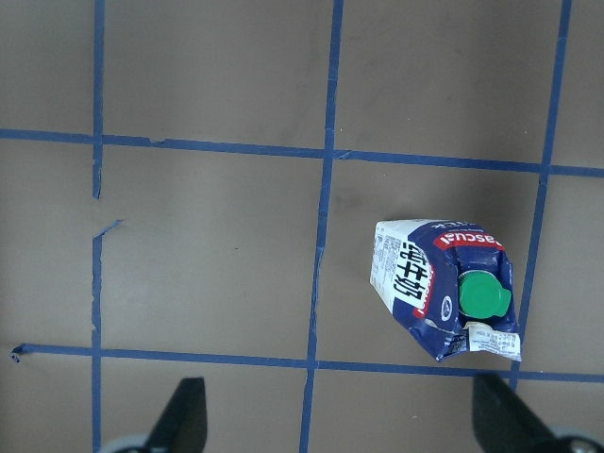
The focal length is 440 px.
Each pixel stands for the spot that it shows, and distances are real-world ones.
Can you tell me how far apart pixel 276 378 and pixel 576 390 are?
354 mm

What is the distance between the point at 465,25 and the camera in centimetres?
45.3

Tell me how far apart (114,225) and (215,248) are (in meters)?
0.111

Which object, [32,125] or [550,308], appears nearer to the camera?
[32,125]

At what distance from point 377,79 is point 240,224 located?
212 millimetres

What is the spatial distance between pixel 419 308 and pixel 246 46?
1.016 ft

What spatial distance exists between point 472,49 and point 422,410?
0.406 m

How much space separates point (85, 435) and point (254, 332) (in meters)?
0.236

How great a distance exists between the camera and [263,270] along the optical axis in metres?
0.487

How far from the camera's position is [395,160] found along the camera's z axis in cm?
47.2

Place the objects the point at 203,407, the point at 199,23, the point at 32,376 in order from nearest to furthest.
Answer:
the point at 203,407 < the point at 199,23 < the point at 32,376

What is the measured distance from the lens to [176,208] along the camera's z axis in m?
0.475

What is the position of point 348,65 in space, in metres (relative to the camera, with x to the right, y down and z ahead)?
(0.047, -0.168, 0.457)

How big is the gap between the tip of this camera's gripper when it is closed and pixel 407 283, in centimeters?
22.2

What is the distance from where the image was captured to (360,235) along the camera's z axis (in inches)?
19.03

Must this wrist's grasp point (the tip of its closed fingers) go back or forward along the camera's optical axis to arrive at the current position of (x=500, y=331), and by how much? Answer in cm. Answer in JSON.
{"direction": "forward", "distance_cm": 13.7}

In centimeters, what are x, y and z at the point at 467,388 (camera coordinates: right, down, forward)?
(19.1, 18.9, 51.2)

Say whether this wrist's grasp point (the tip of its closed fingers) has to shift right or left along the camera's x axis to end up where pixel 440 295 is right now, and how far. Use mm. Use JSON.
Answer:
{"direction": "right", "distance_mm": 88}

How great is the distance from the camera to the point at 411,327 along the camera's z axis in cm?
33.8

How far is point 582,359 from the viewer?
51.0 cm

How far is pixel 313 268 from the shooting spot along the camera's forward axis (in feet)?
1.599

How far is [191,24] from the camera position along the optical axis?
448 millimetres

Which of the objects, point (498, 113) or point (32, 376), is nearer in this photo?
point (498, 113)

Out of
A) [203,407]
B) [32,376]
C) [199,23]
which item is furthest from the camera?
[32,376]

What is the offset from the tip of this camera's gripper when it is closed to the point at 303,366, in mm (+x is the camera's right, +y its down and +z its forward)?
(-12, 103, 344)

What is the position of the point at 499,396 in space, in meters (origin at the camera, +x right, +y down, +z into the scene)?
(0.057, 0.049, 0.127)

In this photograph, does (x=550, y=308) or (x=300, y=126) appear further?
(x=550, y=308)
